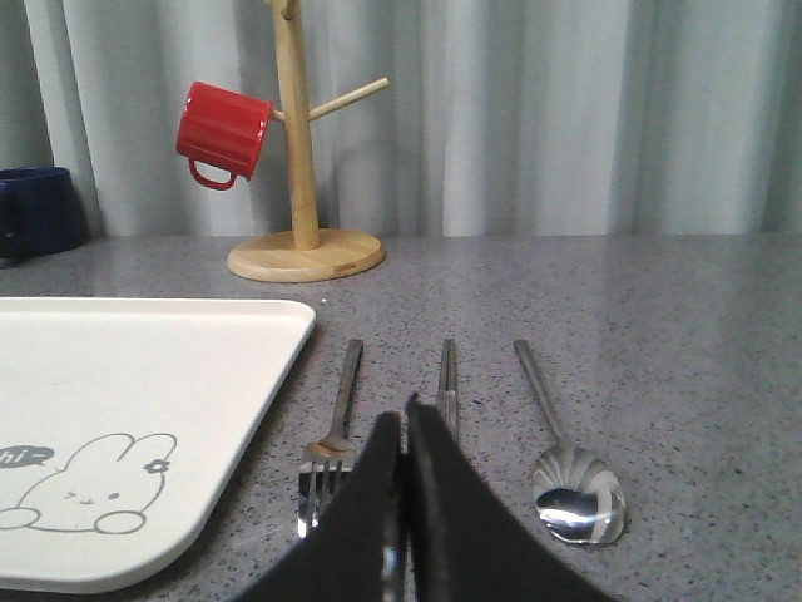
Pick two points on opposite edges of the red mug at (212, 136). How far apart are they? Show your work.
Physical span ≈ 6.8 cm
Opposite edges: (179, 127), (260, 150)
Span in the image = √((260 − 179)² + (150 − 127)²) = 84 px
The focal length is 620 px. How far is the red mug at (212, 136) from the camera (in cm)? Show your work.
Distance from the camera = focal length × physical span ÷ span in the image = 620 × 6.8 ÷ 84 = 50.2 cm
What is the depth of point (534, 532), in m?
0.249
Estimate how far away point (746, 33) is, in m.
0.584
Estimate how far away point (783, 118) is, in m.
0.616
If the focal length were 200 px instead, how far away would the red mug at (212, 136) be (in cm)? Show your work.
Distance from the camera = focal length × physical span ÷ span in the image = 200 × 6.8 ÷ 84 = 16.2 cm
